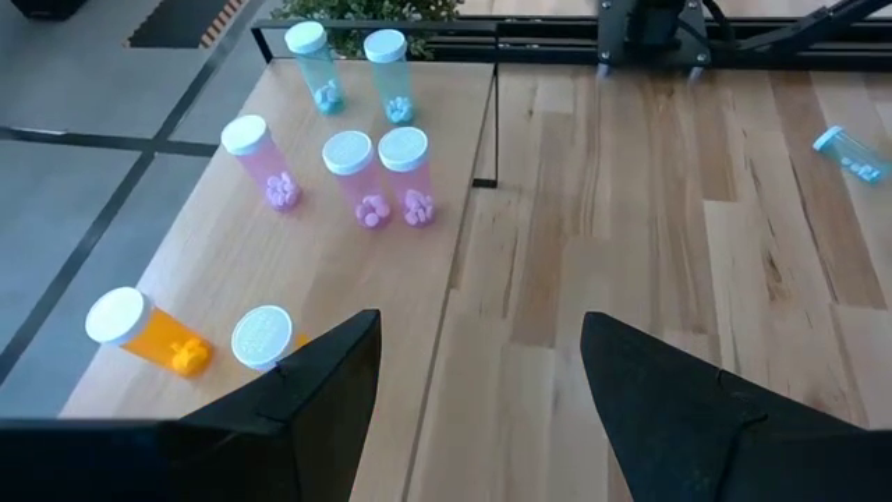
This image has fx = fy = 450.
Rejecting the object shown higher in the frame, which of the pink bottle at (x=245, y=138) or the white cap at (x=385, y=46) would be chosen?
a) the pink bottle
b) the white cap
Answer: a
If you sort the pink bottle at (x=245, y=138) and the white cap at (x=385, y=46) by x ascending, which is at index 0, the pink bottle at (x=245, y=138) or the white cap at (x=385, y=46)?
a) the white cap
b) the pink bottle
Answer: b
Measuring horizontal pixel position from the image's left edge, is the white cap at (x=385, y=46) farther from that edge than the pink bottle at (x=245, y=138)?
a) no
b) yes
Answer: b
